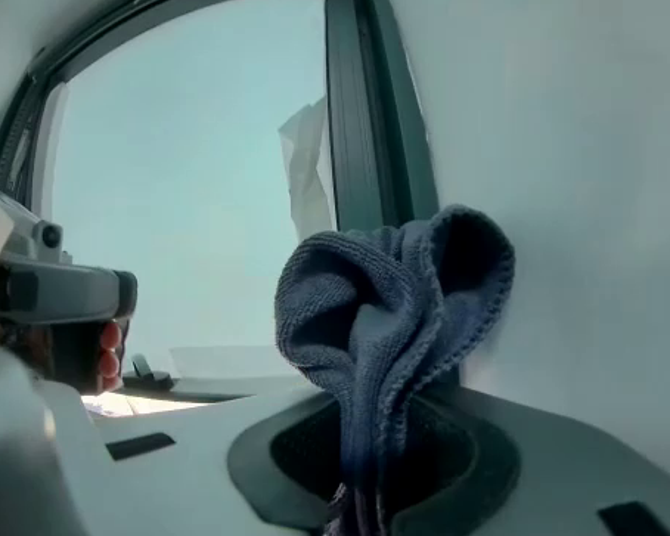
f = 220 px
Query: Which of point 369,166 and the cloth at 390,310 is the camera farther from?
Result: My answer is point 369,166.
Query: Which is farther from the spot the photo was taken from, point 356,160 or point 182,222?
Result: Point 182,222.
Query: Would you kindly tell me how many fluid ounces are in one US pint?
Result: There are 16 US fluid ounces in one US pint.
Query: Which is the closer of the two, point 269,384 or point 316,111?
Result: Point 316,111 is nearer.
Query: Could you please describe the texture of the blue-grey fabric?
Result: It has a fine, ribbed or woven-looking texture.
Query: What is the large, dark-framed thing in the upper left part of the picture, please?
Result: A window
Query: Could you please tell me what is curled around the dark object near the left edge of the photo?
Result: Someone's fingers
